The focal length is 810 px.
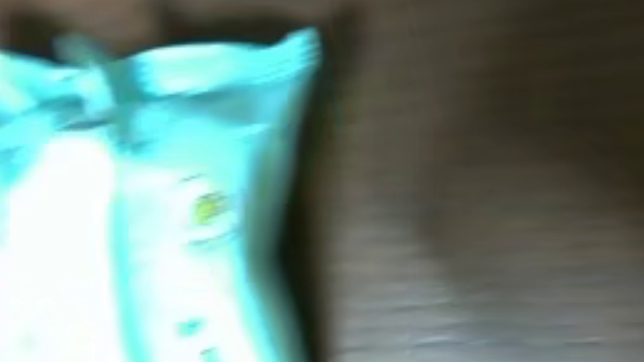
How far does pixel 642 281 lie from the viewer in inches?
5.65

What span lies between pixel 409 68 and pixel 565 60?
0.101 feet

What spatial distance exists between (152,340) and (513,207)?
0.233ft

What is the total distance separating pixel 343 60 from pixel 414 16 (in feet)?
0.056

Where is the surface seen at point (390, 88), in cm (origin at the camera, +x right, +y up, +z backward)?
(1.4, 1.8, -16.3)

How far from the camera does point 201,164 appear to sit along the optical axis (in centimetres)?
14.5

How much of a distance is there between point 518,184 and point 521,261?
0.59 inches

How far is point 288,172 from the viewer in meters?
0.171

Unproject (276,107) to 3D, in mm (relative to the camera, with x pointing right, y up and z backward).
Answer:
(-7, 13, -147)

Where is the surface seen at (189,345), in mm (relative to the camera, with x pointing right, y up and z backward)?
(-23, -29, -148)

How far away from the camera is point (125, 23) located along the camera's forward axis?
0.608ft

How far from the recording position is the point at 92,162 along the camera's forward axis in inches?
6.03

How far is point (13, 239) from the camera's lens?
0.161 meters

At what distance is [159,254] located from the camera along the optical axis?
0.484 feet

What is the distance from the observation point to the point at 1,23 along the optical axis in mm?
197

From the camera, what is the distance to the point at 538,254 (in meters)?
0.151

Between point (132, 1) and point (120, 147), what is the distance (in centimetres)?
4.6

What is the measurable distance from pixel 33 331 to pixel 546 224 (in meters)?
0.099
